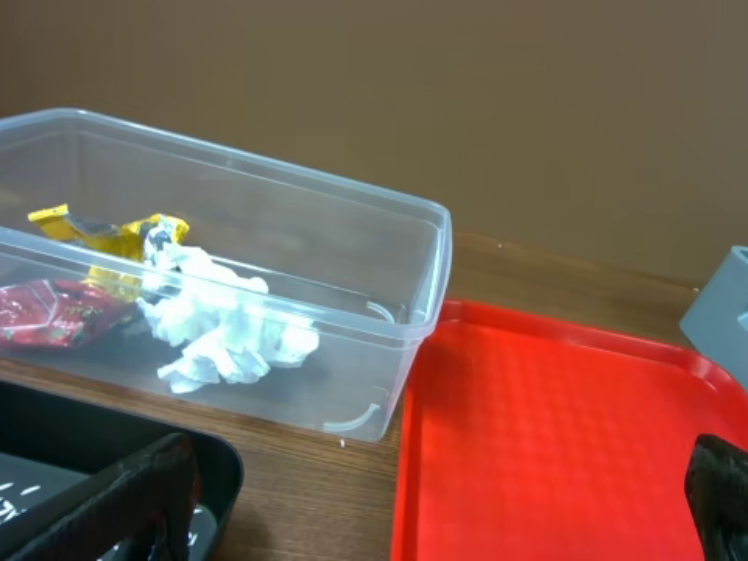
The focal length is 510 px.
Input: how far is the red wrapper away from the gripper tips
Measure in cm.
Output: 27.7 cm, roughly.
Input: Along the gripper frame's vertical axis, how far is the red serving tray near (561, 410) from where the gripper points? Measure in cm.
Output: You'd move 18.4 cm down.
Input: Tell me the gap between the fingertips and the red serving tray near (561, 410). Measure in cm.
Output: Close to 30.8 cm.
